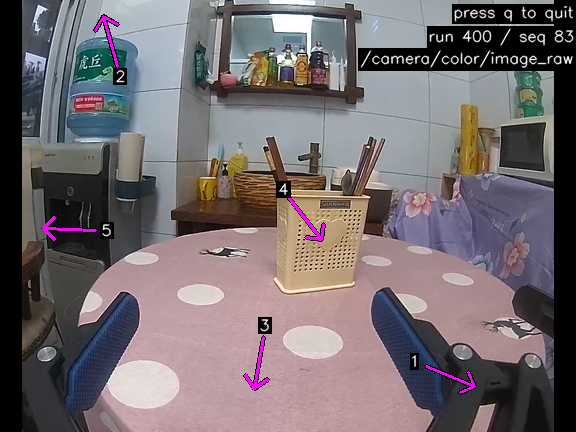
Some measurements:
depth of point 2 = 0.932 metres.
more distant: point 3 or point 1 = Point 3.
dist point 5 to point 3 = 1.091 metres.
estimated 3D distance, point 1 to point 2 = 1.617 metres.
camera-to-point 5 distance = 0.827 metres.
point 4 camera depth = 0.444 metres.
